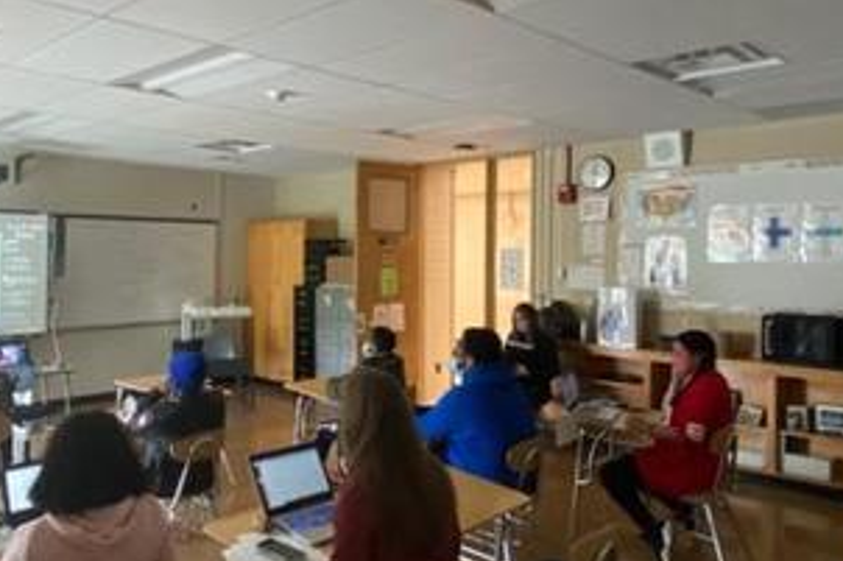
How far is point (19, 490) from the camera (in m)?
2.711
